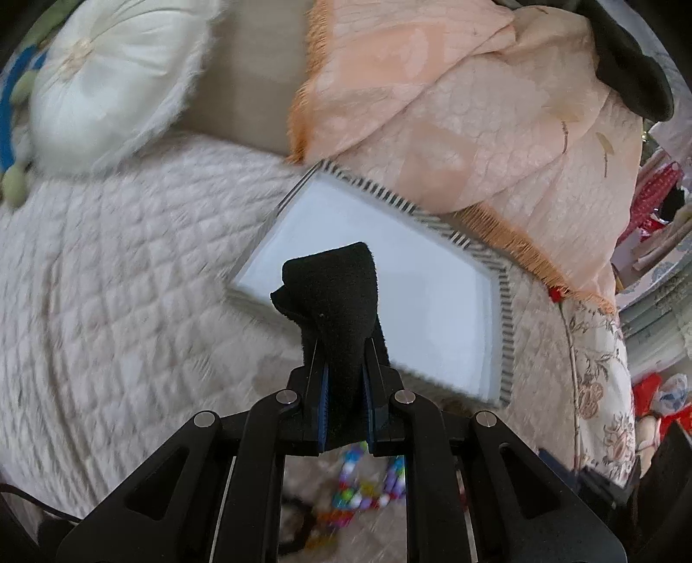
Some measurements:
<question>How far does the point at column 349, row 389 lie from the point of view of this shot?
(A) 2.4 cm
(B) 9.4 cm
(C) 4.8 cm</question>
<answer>B</answer>
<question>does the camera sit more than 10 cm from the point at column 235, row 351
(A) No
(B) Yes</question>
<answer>B</answer>
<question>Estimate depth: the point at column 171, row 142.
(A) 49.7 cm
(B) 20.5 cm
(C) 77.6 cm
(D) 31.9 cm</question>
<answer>D</answer>
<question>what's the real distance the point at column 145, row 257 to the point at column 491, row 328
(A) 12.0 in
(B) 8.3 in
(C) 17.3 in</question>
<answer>C</answer>
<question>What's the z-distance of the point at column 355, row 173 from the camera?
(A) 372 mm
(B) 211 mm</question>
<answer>A</answer>
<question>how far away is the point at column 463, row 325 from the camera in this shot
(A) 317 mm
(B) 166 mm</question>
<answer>A</answer>
